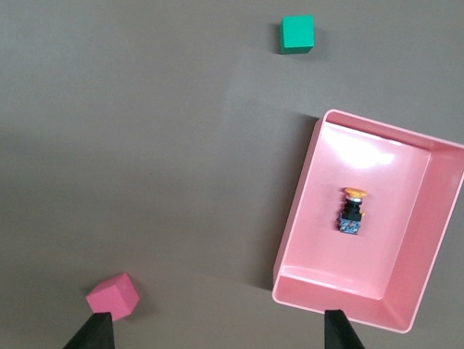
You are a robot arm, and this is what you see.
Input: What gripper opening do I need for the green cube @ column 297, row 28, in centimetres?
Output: approximately 5.2 cm
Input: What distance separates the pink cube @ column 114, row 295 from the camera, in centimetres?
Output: approximately 62.6 cm
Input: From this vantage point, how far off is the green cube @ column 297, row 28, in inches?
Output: approximately 22.8 in
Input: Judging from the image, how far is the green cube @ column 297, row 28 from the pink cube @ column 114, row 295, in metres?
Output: approximately 0.549 m
